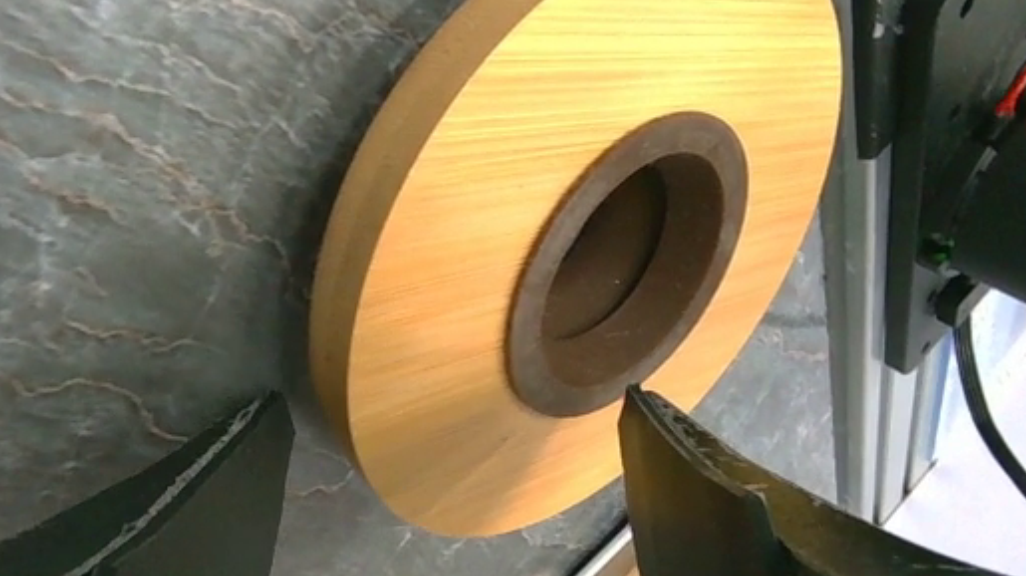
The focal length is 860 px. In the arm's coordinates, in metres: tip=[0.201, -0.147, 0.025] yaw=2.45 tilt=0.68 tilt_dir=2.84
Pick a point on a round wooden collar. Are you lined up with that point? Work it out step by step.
Round wooden collar: pixel (582, 188)
Going straight down, the gripper lands at: (453, 408)
Offset right in the image: about 0.021 m
Offset up in the image: about 0.039 m
Image right, in the arm's axes = (cos(yaw), sin(yaw)) = (cos(2.45), sin(2.45)) = (-0.770, 0.638)
Image up, in the arm's axes = (-sin(yaw), cos(yaw)) = (-0.638, -0.770)
Move = offset right * image right + offset up * image up = 0.021 * (-0.770, 0.638) + 0.039 * (-0.638, -0.770) = (-0.041, -0.017) m
New position = tip + move = (0.201, -0.147) + (-0.041, -0.017) = (0.160, -0.164) m
Distance to move = sqrt((-0.041)^2 + (-0.017)^2) = 0.044 m
Lined up (within 0.02 m)? 0.044 >= 0.02, so no
